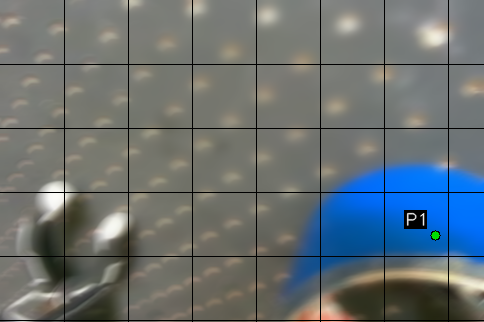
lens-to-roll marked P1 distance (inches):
4
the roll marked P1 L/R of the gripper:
right
